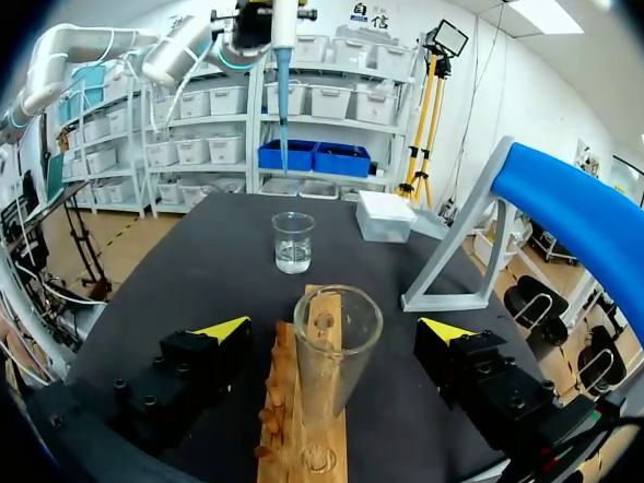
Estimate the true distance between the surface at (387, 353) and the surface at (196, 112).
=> Approx. 2.10 metres.
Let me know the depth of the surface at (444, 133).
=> Approx. 1.94 metres.
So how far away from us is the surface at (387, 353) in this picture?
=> Approx. 0.26 metres.
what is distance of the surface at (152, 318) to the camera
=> Approx. 0.25 metres.
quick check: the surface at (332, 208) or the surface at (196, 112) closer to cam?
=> The surface at (332, 208).
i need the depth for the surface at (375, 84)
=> Approx. 1.60 metres.
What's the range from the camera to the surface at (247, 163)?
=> Approx. 1.70 metres.
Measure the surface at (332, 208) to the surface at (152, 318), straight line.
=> Approx. 0.49 metres.
